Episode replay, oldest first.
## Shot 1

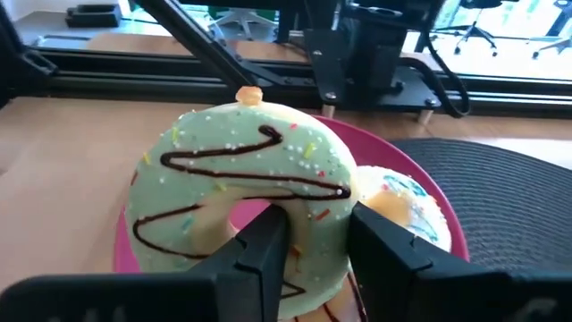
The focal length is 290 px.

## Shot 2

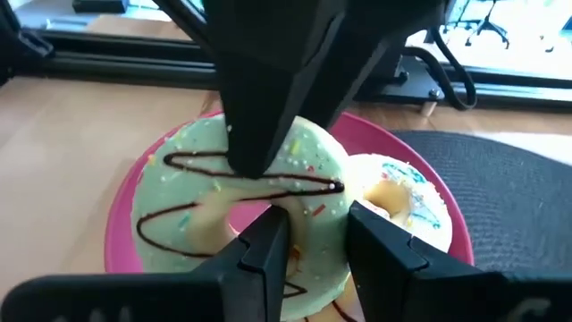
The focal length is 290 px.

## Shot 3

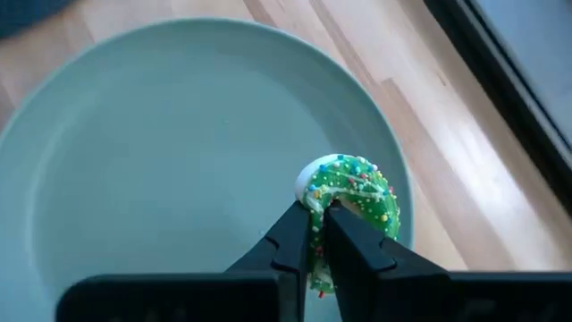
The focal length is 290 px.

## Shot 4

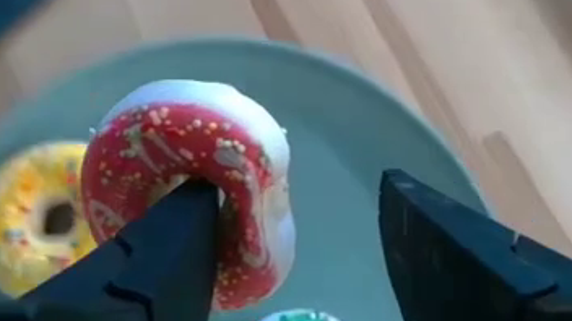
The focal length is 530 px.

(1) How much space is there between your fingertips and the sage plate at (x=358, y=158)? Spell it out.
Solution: Nine centimetres
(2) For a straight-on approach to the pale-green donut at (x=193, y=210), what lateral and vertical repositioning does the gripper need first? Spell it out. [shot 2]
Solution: Five centimetres to the left, zero centimetres up
